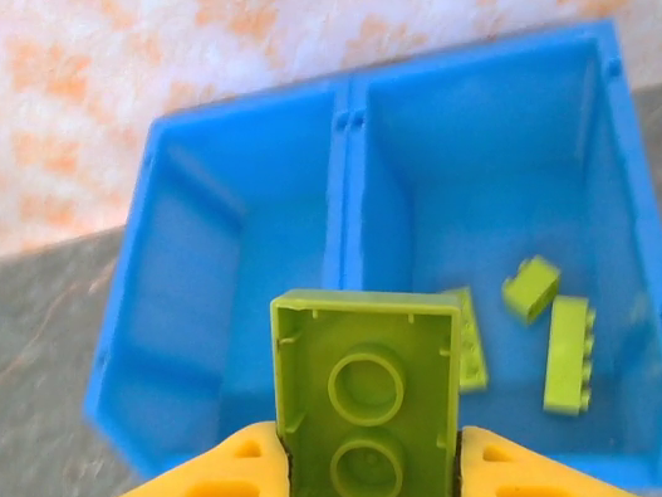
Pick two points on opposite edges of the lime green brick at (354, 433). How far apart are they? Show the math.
Actual size ≈ 2.9 cm
Edges: (279, 433), (455, 433)
Size in the image = 455 - 279 = 176 px
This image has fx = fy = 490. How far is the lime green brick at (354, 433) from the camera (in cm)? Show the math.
Distance = focal length * actual size / size in the image = 490 * 2.9 / 176 = 8.1 cm
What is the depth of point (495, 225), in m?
0.359
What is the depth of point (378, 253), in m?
0.284
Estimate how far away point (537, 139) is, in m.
0.342
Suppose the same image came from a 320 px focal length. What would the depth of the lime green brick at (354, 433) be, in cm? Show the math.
Distance = focal length * actual size / size in the image = 320 * 2.9 / 176 = 5.3 cm
